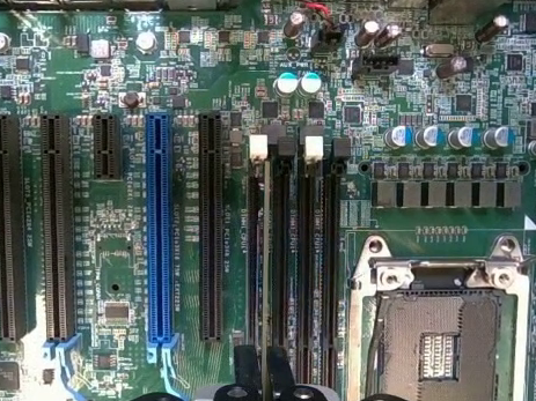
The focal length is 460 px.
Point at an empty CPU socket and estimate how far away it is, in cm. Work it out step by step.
Pixel: (440, 350)
Opposite edges: (347, 327), (515, 327)
Size in the image = 515 - 347 = 168 px
Physical size ≈ 7.2 cm
Distance from the camera = focal length * physical size / size in the image = 460 * 7.2 / 168 = 19.7 cm
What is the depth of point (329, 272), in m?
0.185
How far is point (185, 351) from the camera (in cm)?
19.0
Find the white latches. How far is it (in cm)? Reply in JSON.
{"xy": [258, 148], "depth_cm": 16.6}
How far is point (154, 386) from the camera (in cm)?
19.1
